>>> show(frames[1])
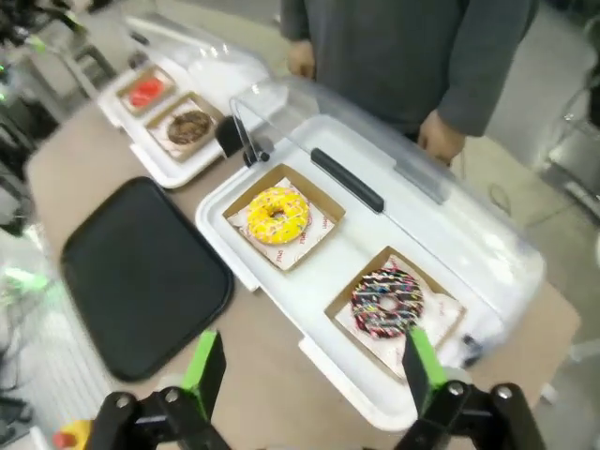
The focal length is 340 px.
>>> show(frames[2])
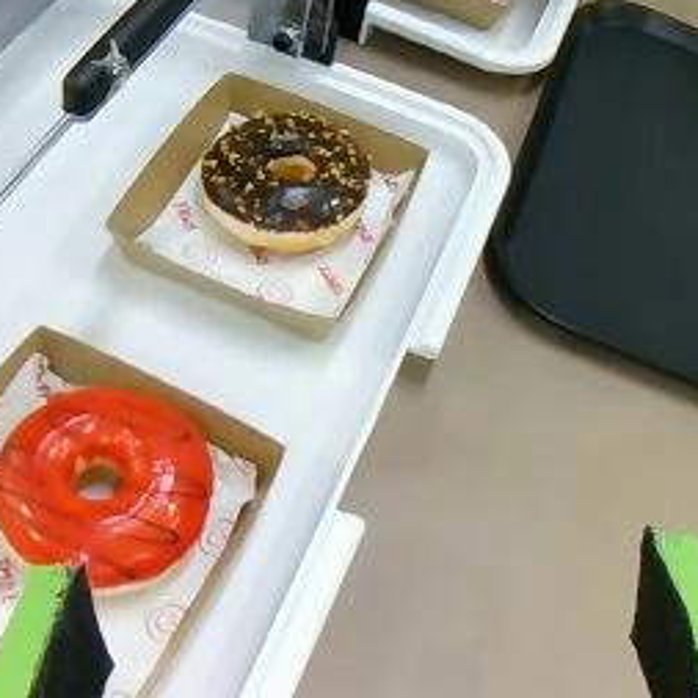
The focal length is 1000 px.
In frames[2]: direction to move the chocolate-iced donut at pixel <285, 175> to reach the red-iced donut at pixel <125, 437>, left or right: left
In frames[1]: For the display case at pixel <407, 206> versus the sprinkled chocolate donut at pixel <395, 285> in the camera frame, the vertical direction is up.
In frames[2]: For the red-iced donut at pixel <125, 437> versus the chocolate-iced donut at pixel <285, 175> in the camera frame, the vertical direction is down.
